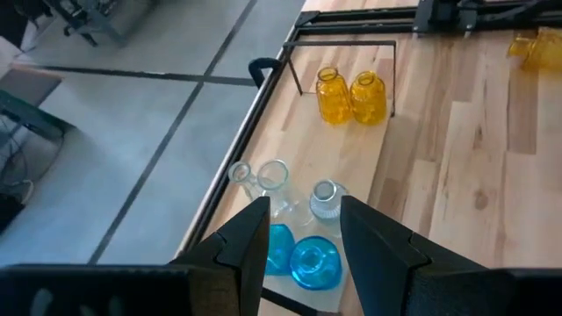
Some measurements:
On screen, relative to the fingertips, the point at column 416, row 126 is higher.
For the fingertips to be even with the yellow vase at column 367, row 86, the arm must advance 38.8 centimetres.
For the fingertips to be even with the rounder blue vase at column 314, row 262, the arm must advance 19.8 centimetres.
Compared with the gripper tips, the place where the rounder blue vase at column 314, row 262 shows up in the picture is lower.
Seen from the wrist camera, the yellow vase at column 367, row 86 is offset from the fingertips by 12.9 centimetres right.
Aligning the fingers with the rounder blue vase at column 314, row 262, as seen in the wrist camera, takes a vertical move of 19.0 centimetres down.
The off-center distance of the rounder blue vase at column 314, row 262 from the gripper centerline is 3.0 centimetres right.
